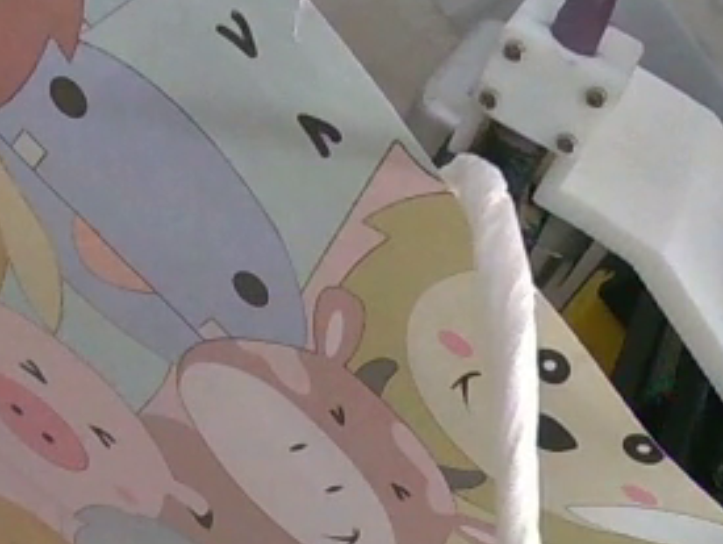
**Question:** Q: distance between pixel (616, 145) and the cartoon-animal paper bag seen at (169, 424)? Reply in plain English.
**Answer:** The estimated distance from the cartoon-animal paper bag seen at (169, 424) to pixel (616, 145) is 9.2 cm.

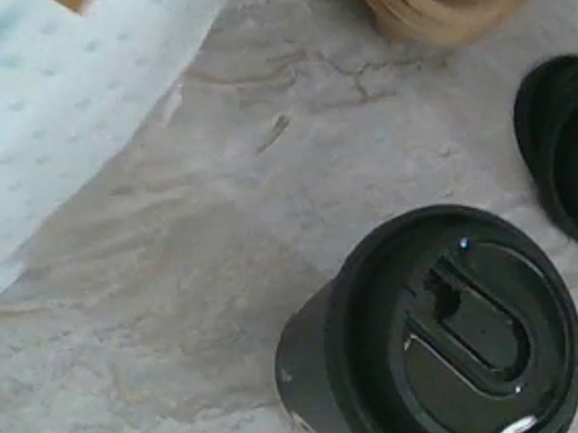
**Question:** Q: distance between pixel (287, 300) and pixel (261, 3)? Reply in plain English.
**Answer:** The estimated distance from pixel (261, 3) to pixel (287, 300) is 14.4 cm.

